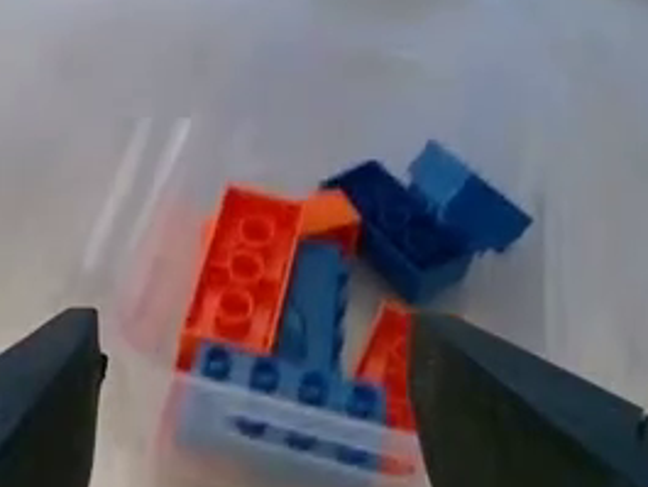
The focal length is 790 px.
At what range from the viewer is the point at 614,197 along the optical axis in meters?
0.419

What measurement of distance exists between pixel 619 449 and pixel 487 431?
16mm

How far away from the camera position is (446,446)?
0.319 ft

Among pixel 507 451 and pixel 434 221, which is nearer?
pixel 507 451

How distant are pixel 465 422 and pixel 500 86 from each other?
15.82 inches

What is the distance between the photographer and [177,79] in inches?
17.41

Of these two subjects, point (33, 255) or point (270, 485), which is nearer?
point (270, 485)

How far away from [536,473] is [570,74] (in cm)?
44.0

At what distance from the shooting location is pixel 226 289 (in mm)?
288

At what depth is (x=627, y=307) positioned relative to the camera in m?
0.372

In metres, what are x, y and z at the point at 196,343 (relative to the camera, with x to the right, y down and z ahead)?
(-0.044, 0.034, 0.271)

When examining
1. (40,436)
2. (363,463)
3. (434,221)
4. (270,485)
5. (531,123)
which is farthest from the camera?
(531,123)

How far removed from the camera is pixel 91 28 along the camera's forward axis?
18.44 inches

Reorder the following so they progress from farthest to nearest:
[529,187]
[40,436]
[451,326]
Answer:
[529,187] > [451,326] > [40,436]

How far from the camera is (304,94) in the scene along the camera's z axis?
1.464ft

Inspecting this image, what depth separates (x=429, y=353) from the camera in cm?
10.1

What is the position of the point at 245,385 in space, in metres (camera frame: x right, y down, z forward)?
(-0.026, 0.046, 0.258)

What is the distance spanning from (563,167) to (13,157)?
0.280 metres

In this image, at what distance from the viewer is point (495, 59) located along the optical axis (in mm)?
489

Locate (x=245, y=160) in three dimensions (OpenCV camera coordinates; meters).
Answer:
(-0.041, -0.042, 0.405)

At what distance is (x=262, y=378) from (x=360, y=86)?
0.782 ft

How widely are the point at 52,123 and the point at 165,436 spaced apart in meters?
0.216

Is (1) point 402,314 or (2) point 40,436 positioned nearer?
(2) point 40,436
